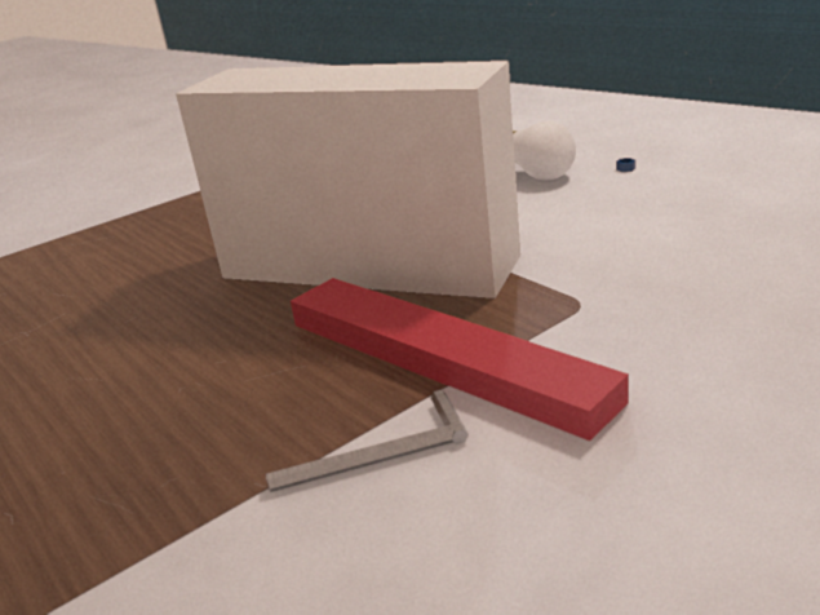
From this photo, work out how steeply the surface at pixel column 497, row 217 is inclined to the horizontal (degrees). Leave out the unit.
90
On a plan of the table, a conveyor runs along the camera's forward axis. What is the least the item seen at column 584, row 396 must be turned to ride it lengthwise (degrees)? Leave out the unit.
44
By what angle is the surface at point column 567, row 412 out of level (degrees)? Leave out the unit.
90
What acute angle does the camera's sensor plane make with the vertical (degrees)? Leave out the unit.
28
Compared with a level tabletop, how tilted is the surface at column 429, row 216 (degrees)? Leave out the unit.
90
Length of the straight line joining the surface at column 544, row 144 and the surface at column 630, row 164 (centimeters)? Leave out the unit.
5.2
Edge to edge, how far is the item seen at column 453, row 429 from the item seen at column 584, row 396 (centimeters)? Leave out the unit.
0.7
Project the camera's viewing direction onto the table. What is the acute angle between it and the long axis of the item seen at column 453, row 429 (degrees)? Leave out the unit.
79
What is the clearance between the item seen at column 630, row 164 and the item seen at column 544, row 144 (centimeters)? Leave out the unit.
2.4
